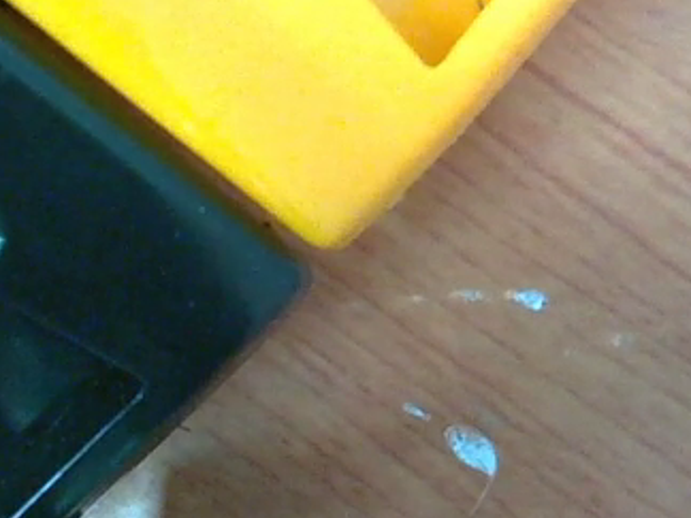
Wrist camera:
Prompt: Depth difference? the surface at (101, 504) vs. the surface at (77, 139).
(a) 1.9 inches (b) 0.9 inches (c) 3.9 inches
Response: (a) 1.9 inches

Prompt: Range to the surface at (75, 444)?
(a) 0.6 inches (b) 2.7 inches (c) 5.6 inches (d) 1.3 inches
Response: (b) 2.7 inches

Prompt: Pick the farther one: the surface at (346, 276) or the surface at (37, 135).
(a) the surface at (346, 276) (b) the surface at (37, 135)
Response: (a) the surface at (346, 276)

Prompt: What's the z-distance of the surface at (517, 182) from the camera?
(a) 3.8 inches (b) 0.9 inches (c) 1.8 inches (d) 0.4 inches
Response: (a) 3.8 inches

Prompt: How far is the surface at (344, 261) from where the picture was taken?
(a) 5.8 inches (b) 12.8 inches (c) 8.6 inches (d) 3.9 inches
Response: (d) 3.9 inches

